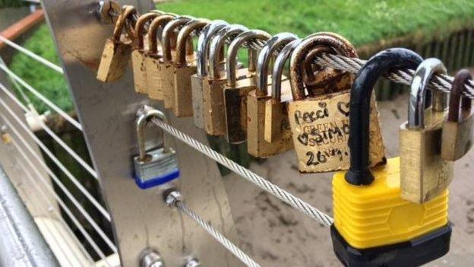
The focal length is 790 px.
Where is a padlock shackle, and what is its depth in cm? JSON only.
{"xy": [364, 107], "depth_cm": 37.0}
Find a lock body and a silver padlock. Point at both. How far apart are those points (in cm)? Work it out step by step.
Lock body: pixel (329, 132), depth ≈ 39.4 cm
Silver padlock: pixel (155, 157), depth ≈ 63.4 cm
Offset in the image plane ≈ 11.4 cm
Depth offset = 63.4 − 39.4 = 24.0 cm
Straight-line distance = √(offset in the image plane² + depth offset²) = √(11.4² + 24.0²) = 26.6 cm
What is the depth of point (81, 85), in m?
0.594
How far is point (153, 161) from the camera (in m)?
0.631
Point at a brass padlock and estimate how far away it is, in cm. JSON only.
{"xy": [424, 141], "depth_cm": 35.6}
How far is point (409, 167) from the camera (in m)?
0.362
